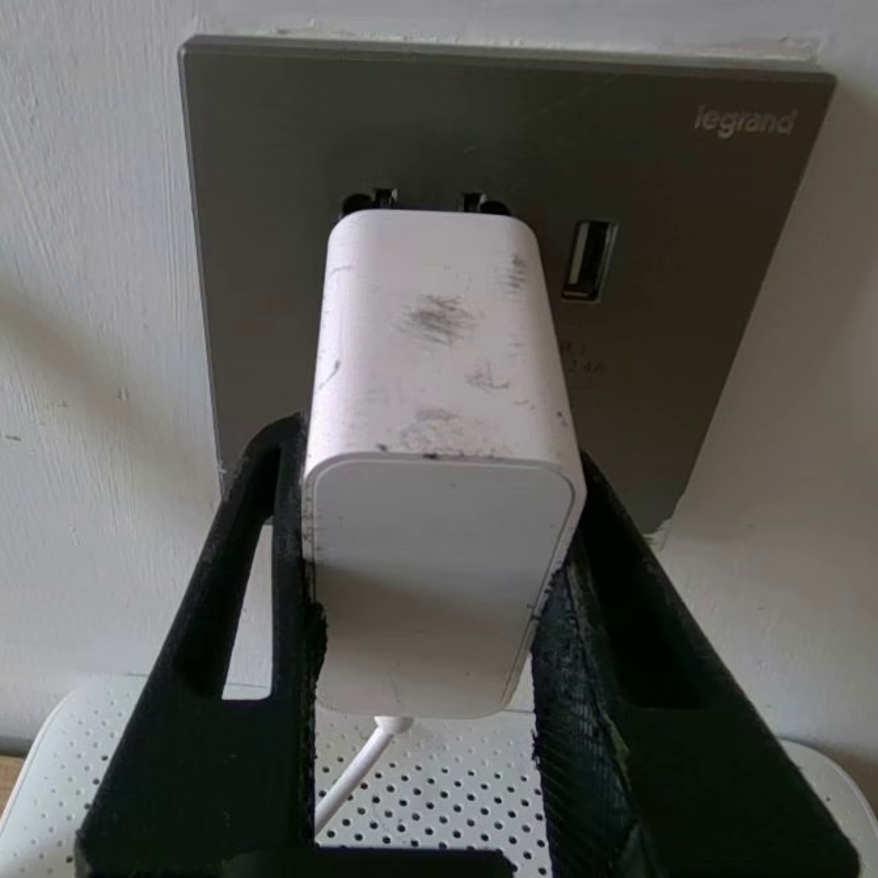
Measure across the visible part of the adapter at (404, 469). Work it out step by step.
True size ≈ 3.0 cm
Opposite edges: (300, 476), (578, 460)
Size in the image = √((578 - 300)² + (476 - 460)²) = 278 px
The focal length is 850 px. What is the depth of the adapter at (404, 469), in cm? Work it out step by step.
Distance = focal length × true size / size in the image = 850 × 3.0 / 278 = 9.2 cm
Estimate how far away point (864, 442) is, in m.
0.179
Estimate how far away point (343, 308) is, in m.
0.108
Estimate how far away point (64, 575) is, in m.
0.224
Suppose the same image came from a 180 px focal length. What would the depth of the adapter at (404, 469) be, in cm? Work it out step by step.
Distance = focal length × true size / size in the image = 180 × 3.0 / 278 = 1.9 cm
